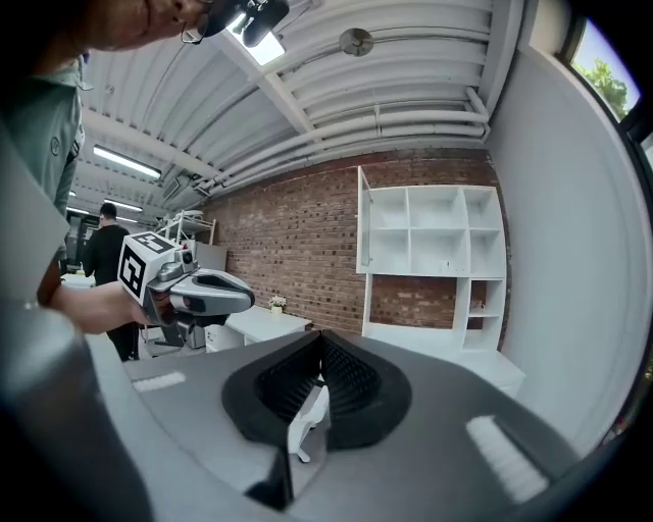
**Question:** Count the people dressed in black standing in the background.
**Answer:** There is one person dressed in black in the background.

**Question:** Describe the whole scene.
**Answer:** A wide-angle view looks past dark gripper jaws into a room with a brick wall, a white shelving unit and a white ceiling with exposed pipes. On the left, someone close to the camera holds a device with a black-and-white marker on it, and another person stands farther back. A window at the upper right shows some greenery outside.

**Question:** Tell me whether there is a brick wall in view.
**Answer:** Yes, there is.

**Question:** Pick the nearer of pixel (x=194, y=223) and pixel (x=411, y=268).
**Answer:** pixel (x=411, y=268)

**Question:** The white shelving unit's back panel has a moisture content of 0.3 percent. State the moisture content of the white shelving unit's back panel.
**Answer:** The moisture content of the back panel is 0.3 percent.

